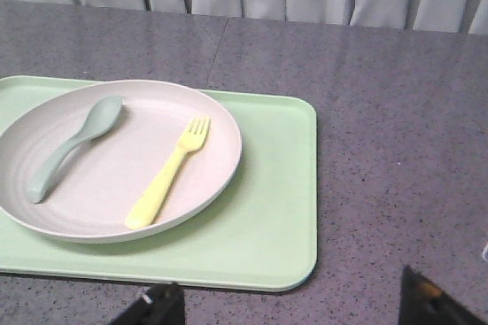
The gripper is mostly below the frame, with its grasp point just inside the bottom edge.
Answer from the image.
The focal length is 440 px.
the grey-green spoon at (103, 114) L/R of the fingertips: left
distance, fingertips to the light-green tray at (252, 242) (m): 0.26
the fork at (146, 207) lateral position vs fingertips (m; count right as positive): -0.12
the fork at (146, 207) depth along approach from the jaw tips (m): 0.26
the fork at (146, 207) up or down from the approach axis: down
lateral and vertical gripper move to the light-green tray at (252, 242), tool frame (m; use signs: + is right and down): -0.03, 0.10
